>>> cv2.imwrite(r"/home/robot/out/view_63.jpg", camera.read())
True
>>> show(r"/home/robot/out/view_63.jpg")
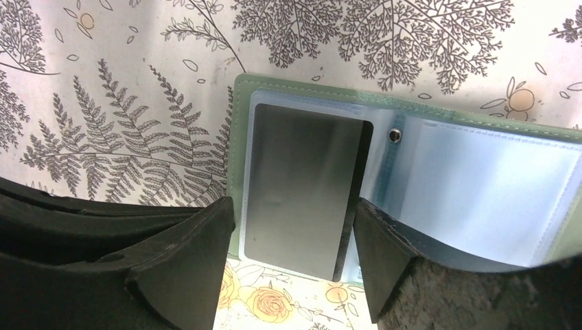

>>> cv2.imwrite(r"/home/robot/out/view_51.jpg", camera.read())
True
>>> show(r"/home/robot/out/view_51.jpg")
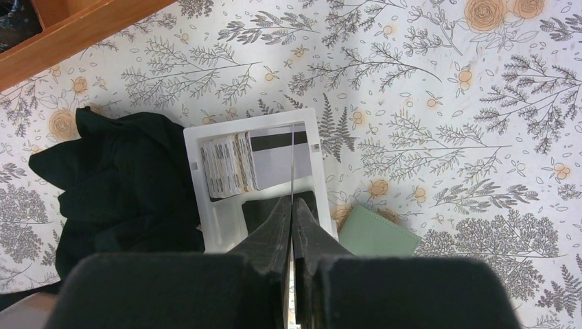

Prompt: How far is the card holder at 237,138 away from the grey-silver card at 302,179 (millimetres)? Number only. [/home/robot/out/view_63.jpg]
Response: 41

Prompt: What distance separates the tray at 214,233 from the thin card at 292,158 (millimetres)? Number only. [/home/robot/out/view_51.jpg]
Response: 104

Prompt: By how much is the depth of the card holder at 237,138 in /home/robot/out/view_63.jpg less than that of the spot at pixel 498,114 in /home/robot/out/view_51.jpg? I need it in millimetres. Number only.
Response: 153

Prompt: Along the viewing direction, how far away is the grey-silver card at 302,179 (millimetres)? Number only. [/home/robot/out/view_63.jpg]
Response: 145

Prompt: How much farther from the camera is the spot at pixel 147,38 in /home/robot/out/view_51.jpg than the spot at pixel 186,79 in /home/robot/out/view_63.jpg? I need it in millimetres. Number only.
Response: 189

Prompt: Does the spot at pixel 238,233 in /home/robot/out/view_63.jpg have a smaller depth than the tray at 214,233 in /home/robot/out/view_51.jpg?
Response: yes

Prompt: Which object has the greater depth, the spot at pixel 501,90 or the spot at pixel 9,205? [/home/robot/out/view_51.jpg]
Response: spot at pixel 9,205

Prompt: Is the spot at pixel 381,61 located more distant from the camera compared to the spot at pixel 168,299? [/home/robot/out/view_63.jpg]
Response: yes

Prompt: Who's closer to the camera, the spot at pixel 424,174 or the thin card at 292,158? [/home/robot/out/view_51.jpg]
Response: thin card at 292,158

